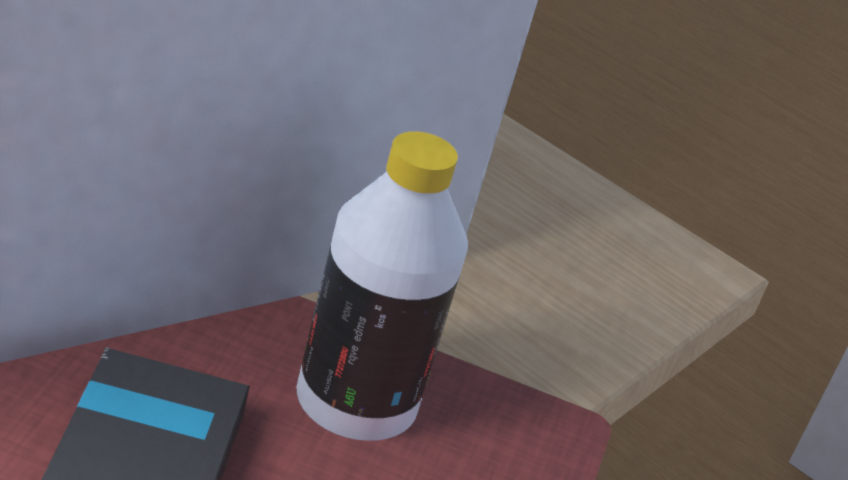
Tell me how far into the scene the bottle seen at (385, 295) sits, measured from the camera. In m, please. 0.698 metres.
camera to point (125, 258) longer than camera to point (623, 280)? No.
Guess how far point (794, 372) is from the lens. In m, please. 2.099 metres.
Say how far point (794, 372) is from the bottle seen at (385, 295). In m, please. 1.502 metres.
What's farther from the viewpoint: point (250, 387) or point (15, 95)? Point (250, 387).
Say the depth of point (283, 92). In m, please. 0.731 metres.
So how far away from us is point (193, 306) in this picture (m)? 0.788 metres.
